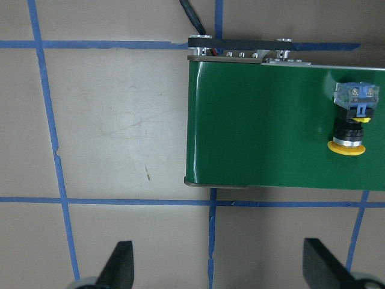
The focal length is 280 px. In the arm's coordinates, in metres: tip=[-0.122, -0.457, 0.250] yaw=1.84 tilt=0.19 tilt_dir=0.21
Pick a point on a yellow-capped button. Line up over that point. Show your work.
Yellow-capped button: pixel (352, 117)
Spot straight below the gripper: (206, 146)
Gap right in the image ≈ 0.158 m
Gap up in the image ≈ 0.038 m
Image right, in the arm's axes = (cos(yaw), sin(yaw)) = (cos(1.84), sin(1.84)) = (-0.266, 0.964)
Image up, in the arm's axes = (-sin(yaw), cos(yaw)) = (-0.964, -0.266)
Move = gap right · image right + gap up · image up = 0.158 · (-0.266, 0.964) + 0.038 · (-0.964, -0.266) = (-0.079, 0.142) m
New position = tip + move = (-0.122, -0.457) + (-0.079, 0.142) = (-0.201, -0.315) m
Distance to move = √((-0.079)² + 0.142²) = 0.162 m
Lined up to begin with (within 0.02 m)? 0.162 ≥ 0.02, so no
